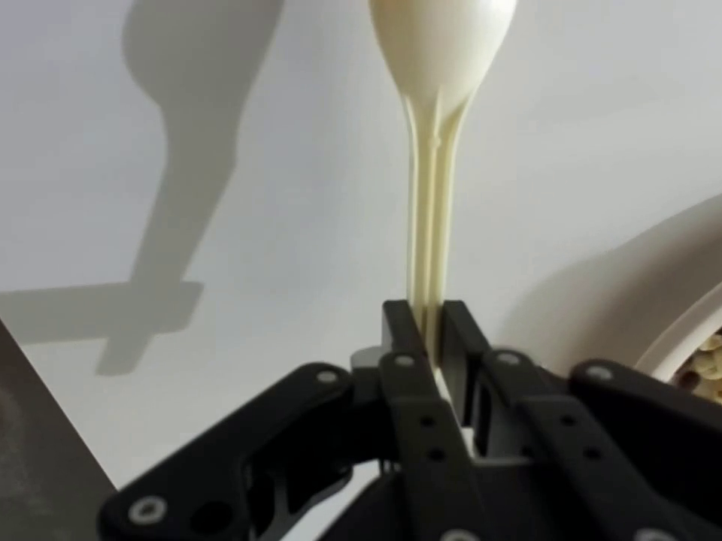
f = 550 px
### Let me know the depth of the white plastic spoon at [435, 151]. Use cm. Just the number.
14.6

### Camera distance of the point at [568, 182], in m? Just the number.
0.192

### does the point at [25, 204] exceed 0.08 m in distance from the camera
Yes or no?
Yes

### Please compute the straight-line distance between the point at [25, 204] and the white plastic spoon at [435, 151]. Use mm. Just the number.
132

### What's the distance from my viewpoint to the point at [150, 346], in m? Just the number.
0.209

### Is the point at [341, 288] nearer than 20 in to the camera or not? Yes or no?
Yes

